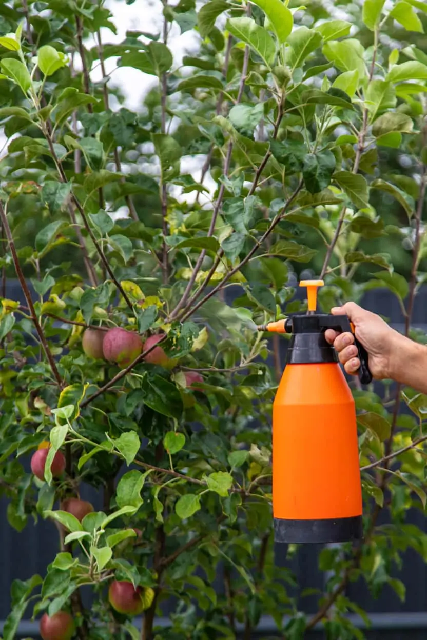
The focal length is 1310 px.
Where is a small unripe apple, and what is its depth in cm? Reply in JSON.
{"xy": [121, 346], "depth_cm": 203.6}
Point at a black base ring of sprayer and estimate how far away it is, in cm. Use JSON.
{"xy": [318, 531], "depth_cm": 159.3}
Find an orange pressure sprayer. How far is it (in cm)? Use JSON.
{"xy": [316, 434], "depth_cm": 159.4}
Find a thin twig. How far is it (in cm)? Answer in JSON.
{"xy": [85, 220], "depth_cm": 195.4}
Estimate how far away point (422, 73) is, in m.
2.00
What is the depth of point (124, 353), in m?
2.04
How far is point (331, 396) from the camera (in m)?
1.61
